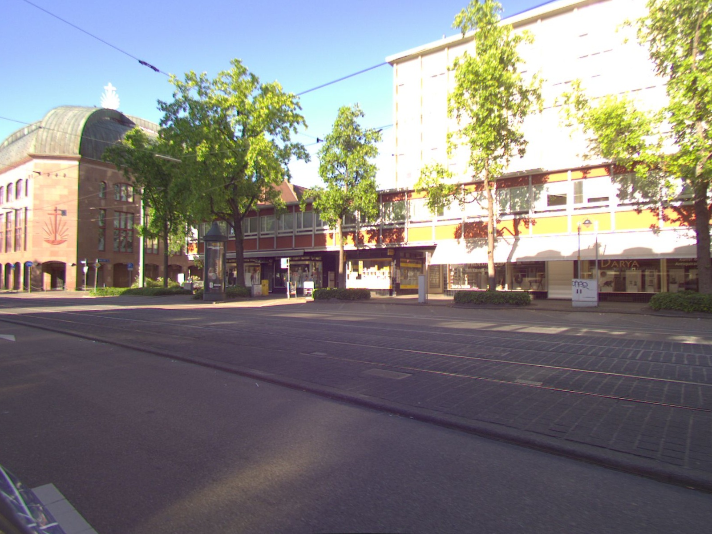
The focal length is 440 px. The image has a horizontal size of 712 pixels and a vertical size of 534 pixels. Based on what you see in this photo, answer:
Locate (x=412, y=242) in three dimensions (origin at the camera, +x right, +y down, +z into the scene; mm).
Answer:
(4144, -1766, 32474)

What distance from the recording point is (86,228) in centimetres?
5669

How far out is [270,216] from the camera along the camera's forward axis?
41009mm

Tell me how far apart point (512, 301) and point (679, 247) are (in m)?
8.69

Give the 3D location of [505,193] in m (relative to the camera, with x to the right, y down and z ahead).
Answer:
(9.72, -4.65, 28.55)

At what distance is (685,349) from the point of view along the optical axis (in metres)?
8.42

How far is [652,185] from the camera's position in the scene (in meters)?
23.6

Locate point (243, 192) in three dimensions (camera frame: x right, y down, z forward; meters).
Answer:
(-8.71, -5.65, 34.54)

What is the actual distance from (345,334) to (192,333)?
152 inches

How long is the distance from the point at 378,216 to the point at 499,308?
1443cm

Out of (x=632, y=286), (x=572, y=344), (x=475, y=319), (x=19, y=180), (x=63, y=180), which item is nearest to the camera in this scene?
(x=572, y=344)

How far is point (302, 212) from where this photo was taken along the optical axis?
38743 mm

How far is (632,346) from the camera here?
8895mm

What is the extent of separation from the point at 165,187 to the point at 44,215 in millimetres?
25347

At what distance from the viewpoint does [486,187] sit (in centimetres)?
2919

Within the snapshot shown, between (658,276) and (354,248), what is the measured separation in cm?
2036

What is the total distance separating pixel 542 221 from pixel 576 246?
262 cm

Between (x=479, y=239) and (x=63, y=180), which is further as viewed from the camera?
(x=63, y=180)

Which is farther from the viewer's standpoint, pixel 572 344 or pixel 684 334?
pixel 684 334

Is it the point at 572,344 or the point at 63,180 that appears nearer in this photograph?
the point at 572,344

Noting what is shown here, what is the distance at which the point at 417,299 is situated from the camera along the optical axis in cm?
3064

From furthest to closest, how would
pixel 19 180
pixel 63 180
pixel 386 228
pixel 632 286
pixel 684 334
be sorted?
1. pixel 19 180
2. pixel 63 180
3. pixel 386 228
4. pixel 632 286
5. pixel 684 334

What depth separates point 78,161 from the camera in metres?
55.7
